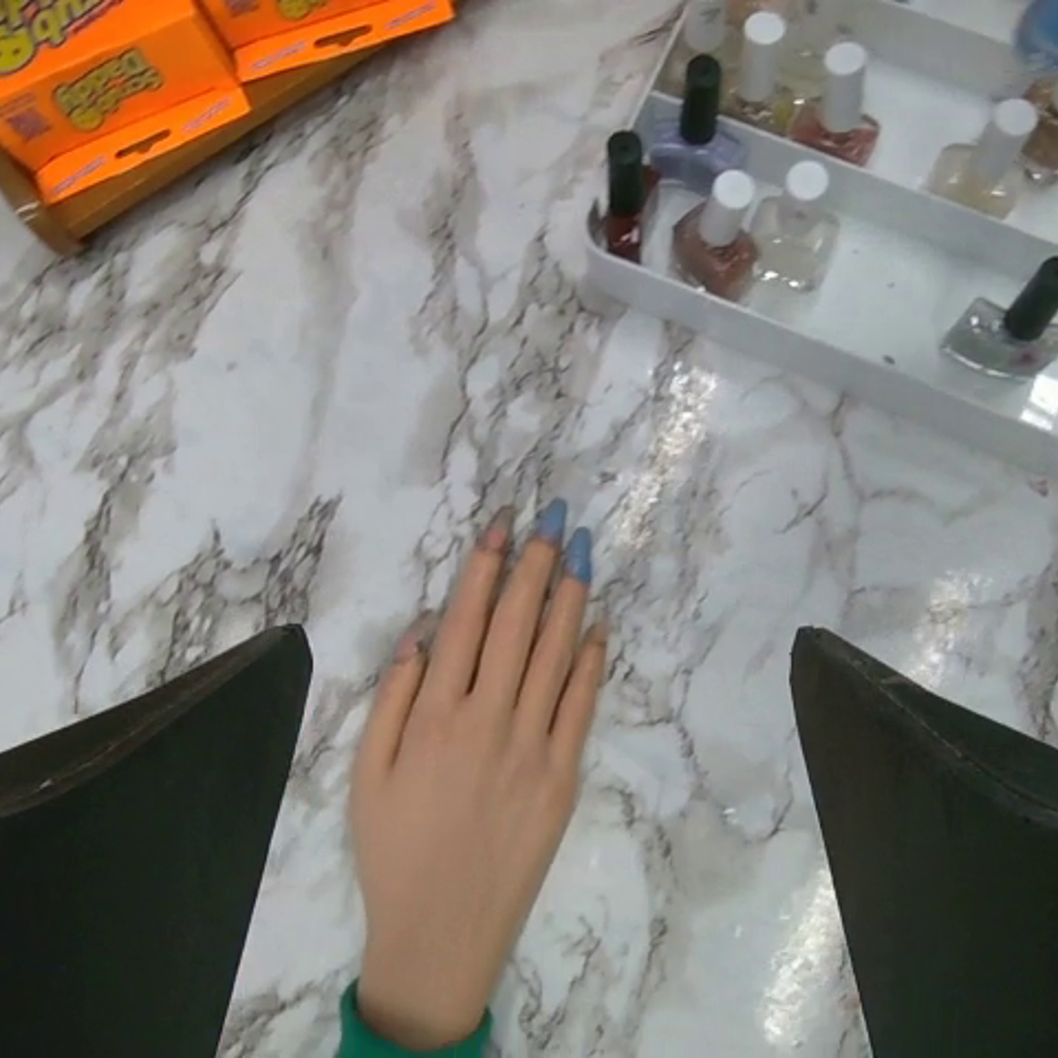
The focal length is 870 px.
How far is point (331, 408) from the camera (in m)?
0.387
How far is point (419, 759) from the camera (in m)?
0.325
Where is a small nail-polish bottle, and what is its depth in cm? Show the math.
Pixel: (713, 247)
Endpoints: (673, 235), (748, 235)
Size in the image = 748 − 673 = 75 px
Physical size ≈ 3.1 cm
Distance = focal length × physical size ÷ size in the image = 870 × 3.1 ÷ 75 = 36.0 cm
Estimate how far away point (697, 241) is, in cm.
34.9
